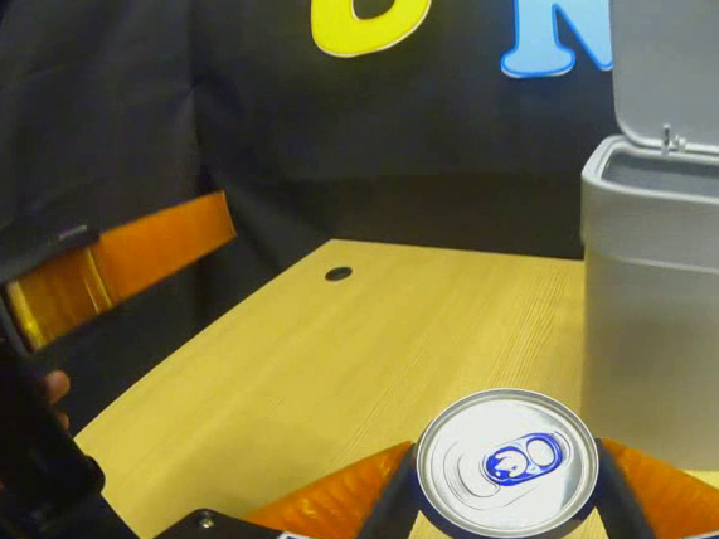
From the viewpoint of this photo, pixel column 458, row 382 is 419 millimeters away.
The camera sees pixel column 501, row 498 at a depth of 104 millimeters.
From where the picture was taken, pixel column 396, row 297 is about 629 millimeters away.
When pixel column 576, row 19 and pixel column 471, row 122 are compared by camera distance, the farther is pixel column 471, row 122.
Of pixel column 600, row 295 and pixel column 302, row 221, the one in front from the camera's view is pixel column 600, row 295.
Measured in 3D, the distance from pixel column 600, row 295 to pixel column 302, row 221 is 791 millimeters.
